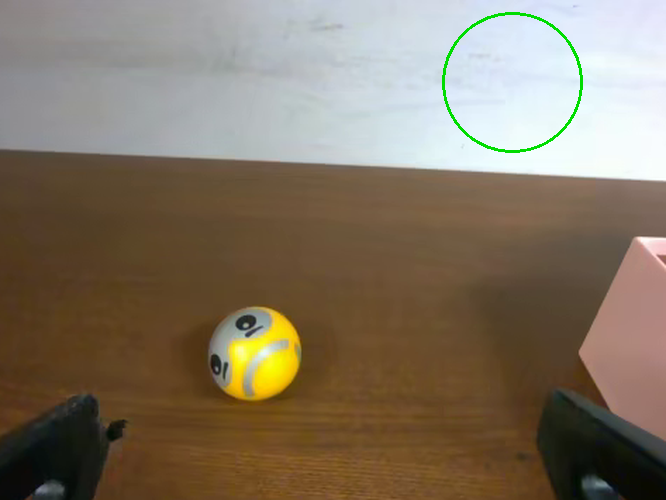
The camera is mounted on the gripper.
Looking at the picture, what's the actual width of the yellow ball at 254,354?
Approx. 57 millimeters
